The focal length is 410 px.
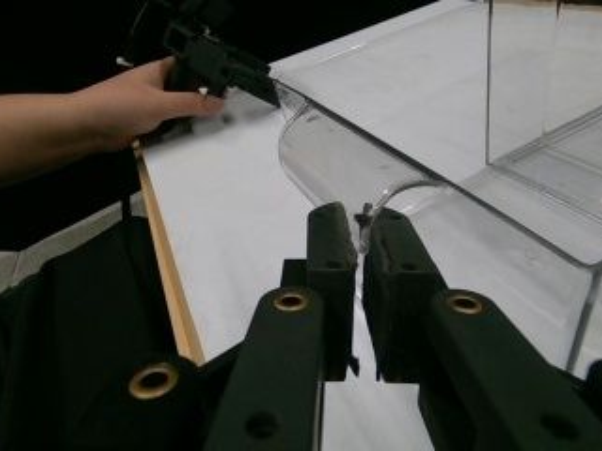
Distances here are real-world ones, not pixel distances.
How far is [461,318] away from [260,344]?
0.033m

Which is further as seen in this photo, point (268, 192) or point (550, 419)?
point (268, 192)

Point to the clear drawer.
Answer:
[523,233]

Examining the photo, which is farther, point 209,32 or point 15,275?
point 15,275

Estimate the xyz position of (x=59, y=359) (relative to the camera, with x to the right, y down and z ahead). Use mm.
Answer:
(-162, 91, 282)

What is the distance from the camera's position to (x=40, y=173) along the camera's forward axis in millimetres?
427

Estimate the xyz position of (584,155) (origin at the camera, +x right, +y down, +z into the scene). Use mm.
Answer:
(173, -43, 240)

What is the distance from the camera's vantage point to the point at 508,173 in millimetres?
249

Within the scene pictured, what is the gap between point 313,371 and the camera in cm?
5.6

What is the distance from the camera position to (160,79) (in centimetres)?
42.3

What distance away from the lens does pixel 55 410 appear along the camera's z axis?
250 millimetres

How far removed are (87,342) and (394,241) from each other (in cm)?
27.8

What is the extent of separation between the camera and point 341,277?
78 millimetres

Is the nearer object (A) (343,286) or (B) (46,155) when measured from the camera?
(A) (343,286)

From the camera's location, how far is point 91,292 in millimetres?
338

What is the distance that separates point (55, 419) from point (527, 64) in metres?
0.339

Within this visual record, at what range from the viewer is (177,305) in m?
0.242

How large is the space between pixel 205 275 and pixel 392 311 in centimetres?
19.0
